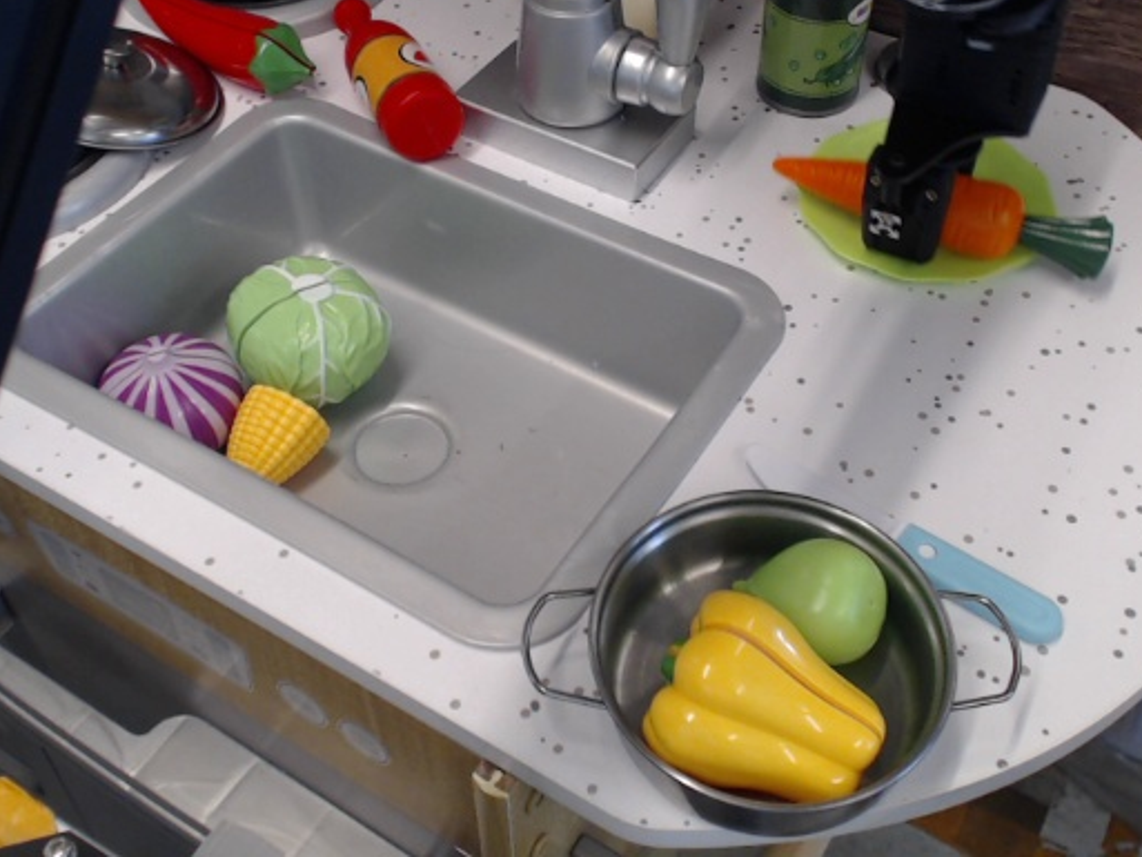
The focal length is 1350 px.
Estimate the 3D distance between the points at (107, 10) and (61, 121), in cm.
1.5
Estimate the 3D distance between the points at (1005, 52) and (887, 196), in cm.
6.0
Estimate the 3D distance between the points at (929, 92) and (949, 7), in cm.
3.9
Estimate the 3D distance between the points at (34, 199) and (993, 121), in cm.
35.8
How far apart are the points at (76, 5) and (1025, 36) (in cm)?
34.0
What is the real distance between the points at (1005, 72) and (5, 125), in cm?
35.4
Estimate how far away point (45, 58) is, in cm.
15.8
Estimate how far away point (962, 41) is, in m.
0.441
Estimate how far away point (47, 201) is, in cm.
16.8
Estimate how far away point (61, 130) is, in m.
0.165
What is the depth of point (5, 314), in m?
0.171
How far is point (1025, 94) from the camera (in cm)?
44.5
